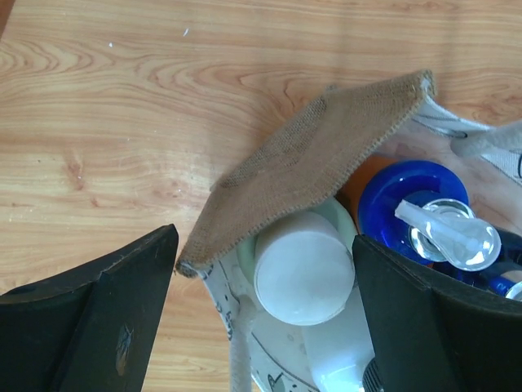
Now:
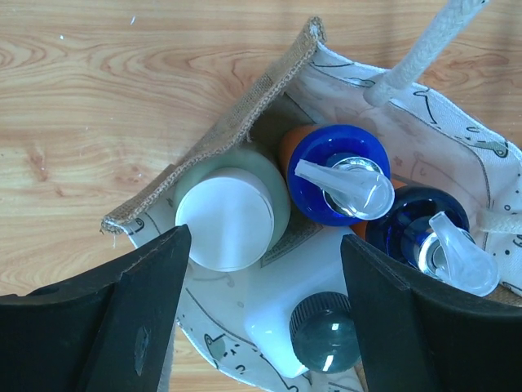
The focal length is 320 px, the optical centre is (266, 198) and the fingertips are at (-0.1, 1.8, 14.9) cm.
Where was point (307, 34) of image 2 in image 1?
[414, 87]
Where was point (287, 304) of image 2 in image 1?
[360, 355]
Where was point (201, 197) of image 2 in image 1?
[286, 250]
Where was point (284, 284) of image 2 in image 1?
[355, 336]
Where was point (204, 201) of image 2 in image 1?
[288, 255]
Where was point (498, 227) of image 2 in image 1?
out of view
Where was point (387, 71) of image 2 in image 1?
[491, 129]
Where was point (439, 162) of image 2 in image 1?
[502, 208]
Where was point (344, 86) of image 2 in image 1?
[426, 131]
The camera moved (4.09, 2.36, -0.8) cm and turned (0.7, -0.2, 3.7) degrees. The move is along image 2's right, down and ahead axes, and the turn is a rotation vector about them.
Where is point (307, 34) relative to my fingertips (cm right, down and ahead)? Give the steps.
In image 1: (414, 87)
Lens distortion: small
Without the rotation = (414, 87) rotated by (-0.7, 0.2, -3.7) degrees = (407, 82)
Parallax in x = 407 - 307 = 100 px
Pixels from centre = 407 - 266 = 141 px
Depth = (focal length × move right - pixels from centre × move ahead) / parallax = (320 × 4.09 - 141 × (-0.8)) / 100 = (1308.8 - (-112.8)) / 100 = 1421.6 / 100 = 14.2 cm
Right of the camera = (x - centre x) × depth / focal length = (307 - 266) × 14.2 / 320 = 1.8 cm
Down from the camera = (y - centre y) × depth / focal length = (34 - 198) × 14.2 / 320 = -7.3 cm
From the fingertips = (right, down, depth) - fingertips = (1.8, -7.3, 14.2) - (-0.1, 1.8, 14.9) = (1.9, -9.1, -0.7) cm
Between the fingers? no
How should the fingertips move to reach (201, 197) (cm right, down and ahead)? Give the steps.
In image 1: (286, 250)
Lens distortion: small
Without the rotation = (286, 250) rotated by (-0.7, 0.2, -3.7) degrees = (291, 253)
Parallax in x = 291 - 201 = 90 px
Pixels from centre = 291 - 266 = 25 px
Depth = (focal length × move right - pixels from centre × move ahead) / parallax = (320 × 4.09 - 25 × (-0.8)) / 90 = (1308.8 - (-20)) / 90 = 1328.8 / 90 = 14.8 cm
Right of the camera = (x - centre x) × depth / focal length = (201 - 266) × 14.8 / 320 = -3.0 cm
Down from the camera = (y - centre y) × depth / focal length = (197 - 198) × 14.8 / 320 = 0.0 cm
From the fingertips = (right, down, depth) - fingertips = (-3.0, 0.0, 14.8) - (-0.1, 1.8, 14.9) = (-2.9, -1.8, -0.1) cm
Between the fingers? maybe
